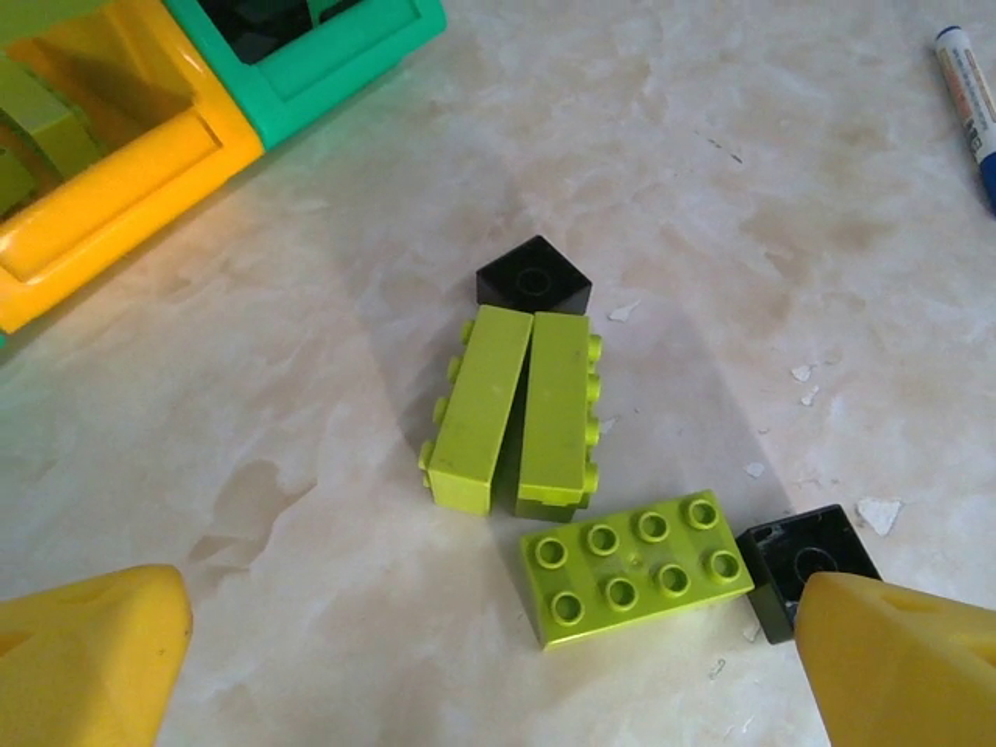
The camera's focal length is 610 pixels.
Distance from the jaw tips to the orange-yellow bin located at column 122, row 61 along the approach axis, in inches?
8.9 in.
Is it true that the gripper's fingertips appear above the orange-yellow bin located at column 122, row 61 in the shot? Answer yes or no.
No.
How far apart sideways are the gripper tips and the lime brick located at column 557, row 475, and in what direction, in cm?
Right 1.9 cm.
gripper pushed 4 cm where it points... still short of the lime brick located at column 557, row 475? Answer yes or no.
Yes.
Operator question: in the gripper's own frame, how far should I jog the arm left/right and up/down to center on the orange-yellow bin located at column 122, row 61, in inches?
Left 6.4 in; up 3.2 in.
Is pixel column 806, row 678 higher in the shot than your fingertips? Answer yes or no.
No.
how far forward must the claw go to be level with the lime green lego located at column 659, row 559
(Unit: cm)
7.1 cm.
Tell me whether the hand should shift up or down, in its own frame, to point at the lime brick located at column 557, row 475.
Down.
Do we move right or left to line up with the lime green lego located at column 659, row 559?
Right.
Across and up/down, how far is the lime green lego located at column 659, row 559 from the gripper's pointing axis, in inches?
Right 2.0 in; down 2.2 in.
